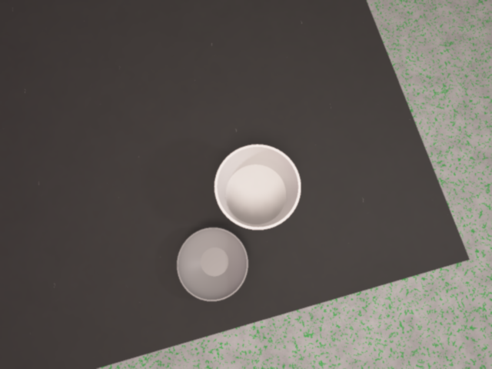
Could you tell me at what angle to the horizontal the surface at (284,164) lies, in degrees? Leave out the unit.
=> 86
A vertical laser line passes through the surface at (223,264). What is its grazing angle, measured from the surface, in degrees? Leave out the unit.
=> 89
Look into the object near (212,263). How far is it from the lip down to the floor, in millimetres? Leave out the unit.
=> 30
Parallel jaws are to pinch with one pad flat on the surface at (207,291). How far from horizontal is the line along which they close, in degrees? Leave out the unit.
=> 46
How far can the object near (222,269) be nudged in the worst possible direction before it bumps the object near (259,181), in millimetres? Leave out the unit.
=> 21
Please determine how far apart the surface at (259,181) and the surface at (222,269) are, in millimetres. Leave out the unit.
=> 168
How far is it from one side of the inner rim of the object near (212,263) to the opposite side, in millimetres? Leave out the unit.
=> 113
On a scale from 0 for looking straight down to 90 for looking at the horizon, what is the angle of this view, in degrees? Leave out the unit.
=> 10
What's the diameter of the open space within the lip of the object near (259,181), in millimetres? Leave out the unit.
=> 122
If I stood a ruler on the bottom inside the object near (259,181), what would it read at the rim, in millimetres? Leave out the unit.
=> 89
